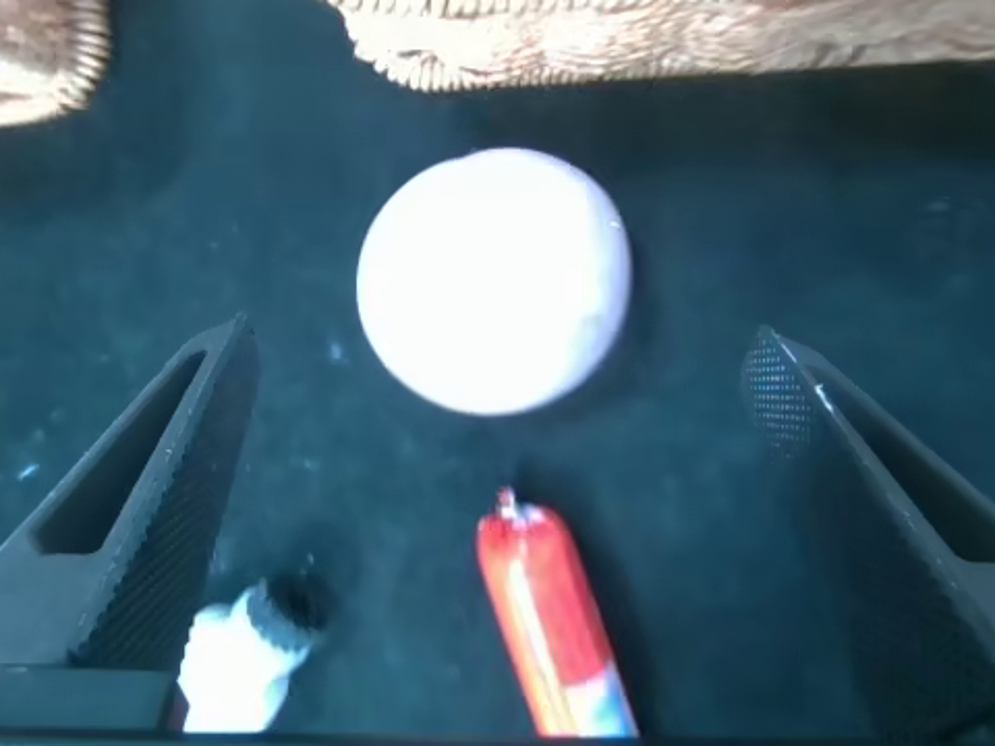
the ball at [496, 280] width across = 66 mm.
